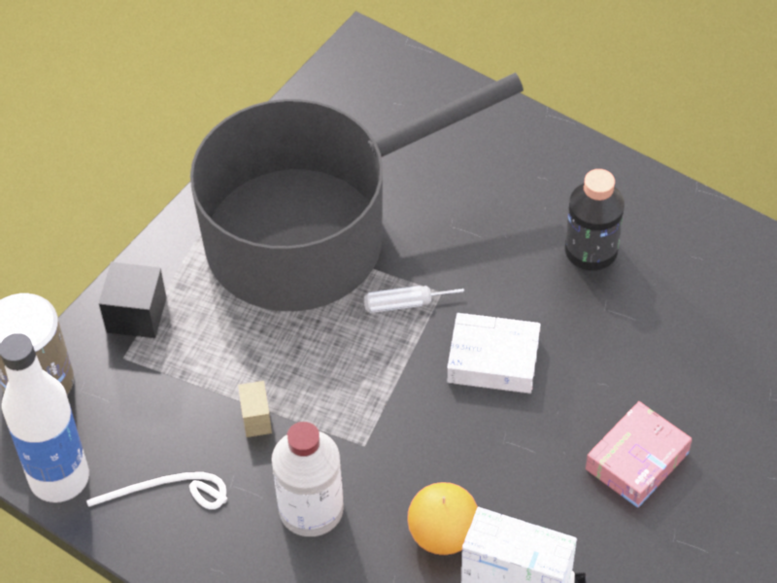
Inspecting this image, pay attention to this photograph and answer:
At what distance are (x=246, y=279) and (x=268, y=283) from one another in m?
0.025

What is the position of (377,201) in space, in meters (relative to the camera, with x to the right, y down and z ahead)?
(-0.012, -0.093, 1.861)

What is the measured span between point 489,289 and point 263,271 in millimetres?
247

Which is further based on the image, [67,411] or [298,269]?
[298,269]

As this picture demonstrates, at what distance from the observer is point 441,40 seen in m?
3.188

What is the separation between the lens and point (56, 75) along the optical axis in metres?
3.156

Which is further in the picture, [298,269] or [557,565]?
[298,269]

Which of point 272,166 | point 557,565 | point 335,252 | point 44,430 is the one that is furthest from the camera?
point 272,166

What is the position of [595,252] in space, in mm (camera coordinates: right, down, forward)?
(219, -42, 1907)

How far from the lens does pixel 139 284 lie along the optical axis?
1.868 metres

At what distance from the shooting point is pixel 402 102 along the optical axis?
2.078 m

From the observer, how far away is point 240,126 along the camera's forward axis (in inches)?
76.28

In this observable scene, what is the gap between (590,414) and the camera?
183.0 cm

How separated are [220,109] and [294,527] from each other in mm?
1474

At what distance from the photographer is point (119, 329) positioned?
1.890m

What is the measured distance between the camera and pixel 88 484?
179.3cm

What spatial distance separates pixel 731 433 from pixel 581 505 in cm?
17.5

